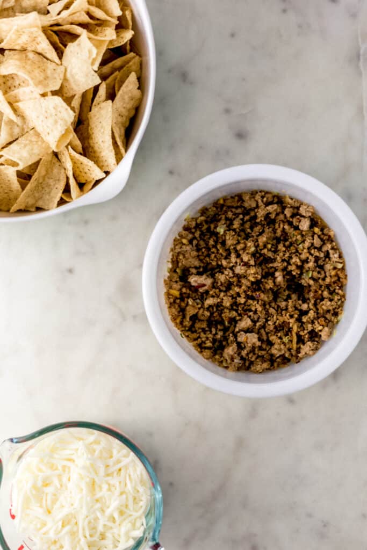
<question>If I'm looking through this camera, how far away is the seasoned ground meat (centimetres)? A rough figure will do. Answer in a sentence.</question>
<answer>Relative to the camera, the seasoned ground meat sits at a depth of 66 cm.</answer>
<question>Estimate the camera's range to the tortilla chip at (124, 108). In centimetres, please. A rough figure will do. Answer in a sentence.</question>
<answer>Measured from the camera, the tortilla chip at (124, 108) is 65 cm away.</answer>
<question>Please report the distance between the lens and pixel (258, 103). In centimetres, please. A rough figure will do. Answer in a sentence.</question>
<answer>In camera coordinates, pixel (258, 103) has a depth of 71 cm.</answer>
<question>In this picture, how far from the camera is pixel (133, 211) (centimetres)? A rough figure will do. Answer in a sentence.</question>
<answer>In camera coordinates, pixel (133, 211) has a depth of 71 cm.</answer>
